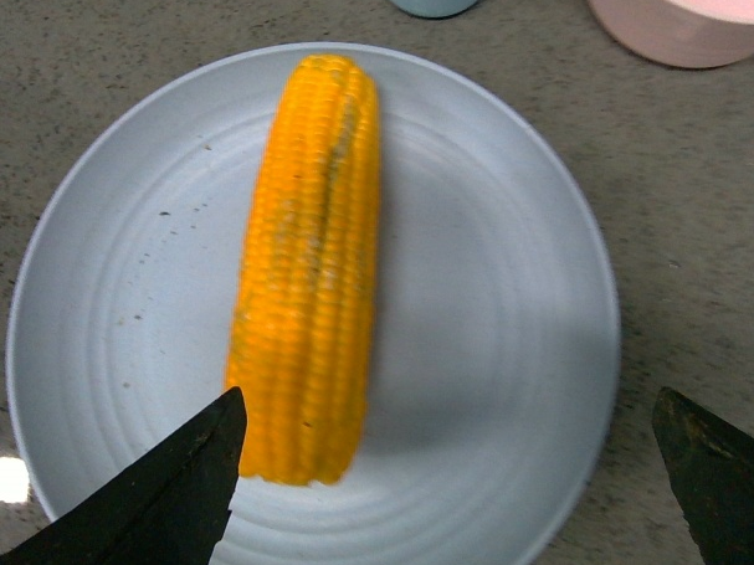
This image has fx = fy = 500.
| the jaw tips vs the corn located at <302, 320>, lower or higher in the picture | lower |
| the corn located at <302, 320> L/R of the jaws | left |
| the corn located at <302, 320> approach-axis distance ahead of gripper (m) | 0.05 |
